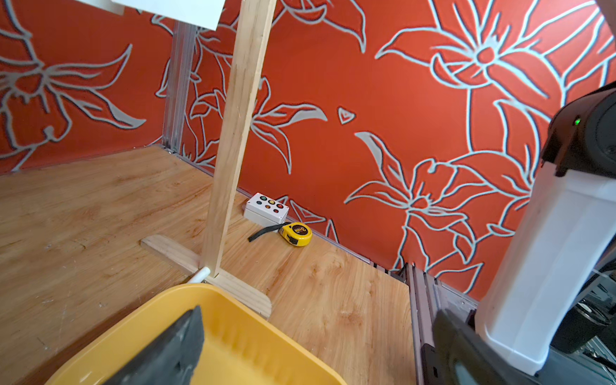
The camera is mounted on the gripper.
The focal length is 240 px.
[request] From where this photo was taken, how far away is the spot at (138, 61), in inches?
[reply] about 21.3 in
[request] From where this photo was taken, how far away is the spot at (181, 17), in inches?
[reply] about 6.4 in
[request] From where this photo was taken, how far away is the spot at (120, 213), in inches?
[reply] about 16.4 in
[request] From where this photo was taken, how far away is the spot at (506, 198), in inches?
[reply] about 19.0 in
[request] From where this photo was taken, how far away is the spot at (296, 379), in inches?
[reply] about 10.6 in
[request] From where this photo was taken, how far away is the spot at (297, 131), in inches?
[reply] about 23.2 in
